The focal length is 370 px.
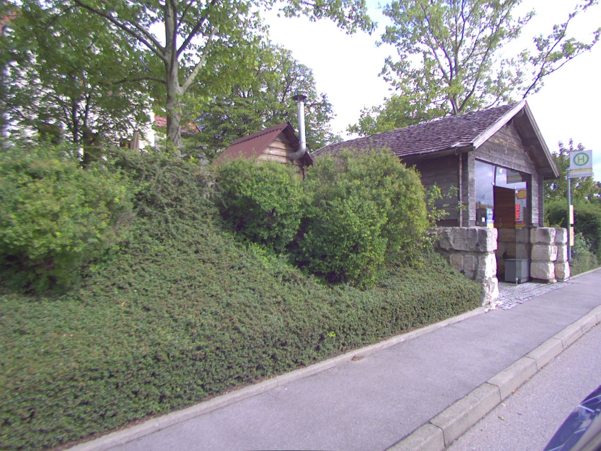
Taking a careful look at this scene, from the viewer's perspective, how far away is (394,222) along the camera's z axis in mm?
4772

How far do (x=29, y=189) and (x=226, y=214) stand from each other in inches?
91.6

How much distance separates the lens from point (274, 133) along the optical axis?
17.7 ft

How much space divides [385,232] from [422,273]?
3.85 feet

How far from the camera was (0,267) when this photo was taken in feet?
8.75

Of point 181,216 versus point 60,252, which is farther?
point 181,216

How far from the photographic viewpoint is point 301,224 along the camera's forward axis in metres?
4.65

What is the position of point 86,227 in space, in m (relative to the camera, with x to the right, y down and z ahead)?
(-1.50, 0.01, 2.57)

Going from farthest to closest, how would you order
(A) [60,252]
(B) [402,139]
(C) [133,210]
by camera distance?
(B) [402,139] → (C) [133,210] → (A) [60,252]

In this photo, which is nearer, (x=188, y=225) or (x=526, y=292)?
(x=188, y=225)

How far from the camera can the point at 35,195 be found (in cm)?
234

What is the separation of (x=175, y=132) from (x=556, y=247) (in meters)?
9.30

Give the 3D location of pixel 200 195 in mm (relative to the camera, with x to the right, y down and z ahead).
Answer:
(-1126, -320, 4160)

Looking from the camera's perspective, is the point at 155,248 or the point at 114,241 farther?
the point at 155,248

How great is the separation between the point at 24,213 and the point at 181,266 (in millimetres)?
1330

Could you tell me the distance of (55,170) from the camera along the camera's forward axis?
102 inches

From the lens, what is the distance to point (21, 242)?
90.1 inches

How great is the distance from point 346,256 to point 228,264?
1.43m

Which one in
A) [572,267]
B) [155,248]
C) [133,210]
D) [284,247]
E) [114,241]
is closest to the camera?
[114,241]

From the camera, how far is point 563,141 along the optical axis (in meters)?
27.7

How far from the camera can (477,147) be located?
23.0 feet

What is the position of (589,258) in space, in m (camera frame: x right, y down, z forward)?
(8.02, 0.87, 10.60)

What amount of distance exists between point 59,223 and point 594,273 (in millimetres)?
12957
